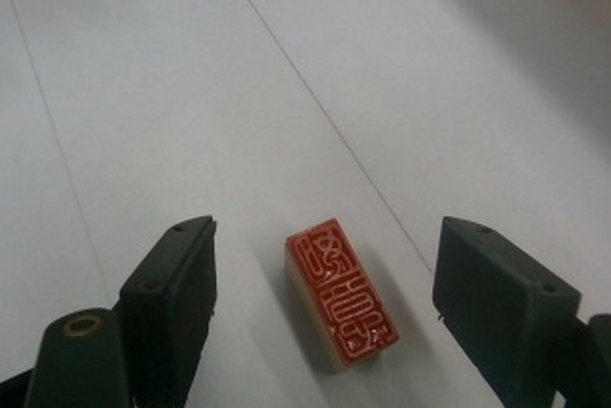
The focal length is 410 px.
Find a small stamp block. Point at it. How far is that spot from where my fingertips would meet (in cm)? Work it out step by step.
Where the fingertips would meet: pixel (321, 250), depth ≈ 11.2 cm
Small stamp block: pixel (340, 293), depth ≈ 10.4 cm
Forward = object depth - fingertip depth = 10.4 - 11.2 = -0.8 cm
Right of the fingertips ≈ 0.4 cm
Down from the fingertips ≈ 1.0 cm
Distance = √(forward² + right² + down²) = √((-0.8)² + 0.4² + 1.0²) = 1.3 cm
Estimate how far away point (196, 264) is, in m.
0.081
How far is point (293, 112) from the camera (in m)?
0.155
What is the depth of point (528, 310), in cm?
6.9
